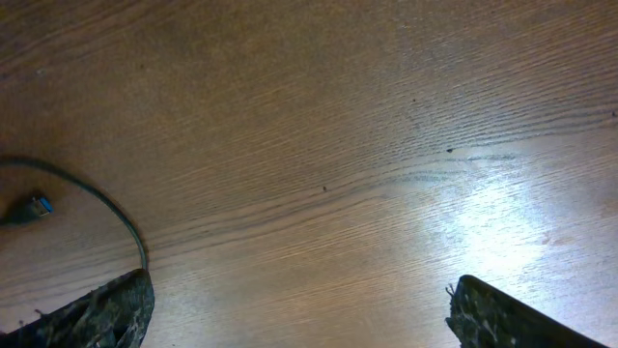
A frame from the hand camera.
Q: How far away from the viewer does the spot at (461, 114) sit?
A. 21.6 cm
B. 45.7 cm
A: A
Q: How far away from the viewer does the spot at (191, 140) sit?
A. 22.7 cm
B. 90.0 cm
C. 45.2 cm
D. 11.4 cm
A: A
Q: How far away from the viewer does the spot at (330, 212) sit?
A. 37.7 cm
B. 24.8 cm
A: B
Q: How far away from the viewer does the spot at (98, 240) sit?
A. 26.3 cm
B. 48.8 cm
C. 14.2 cm
A: A
Q: How far away from the viewer does the spot at (274, 114) sit?
A. 21.8 cm
B. 44.7 cm
A: A
Q: How far away from the viewer does the spot at (187, 226) sit?
A. 39.8 cm
B. 62.0 cm
C. 16.5 cm
D. 25.6 cm
A: D
Q: Tell me how far into the scene the spot at (469, 117) sits, measured from the camera.
A. 13.9 cm
B. 21.7 cm
A: B
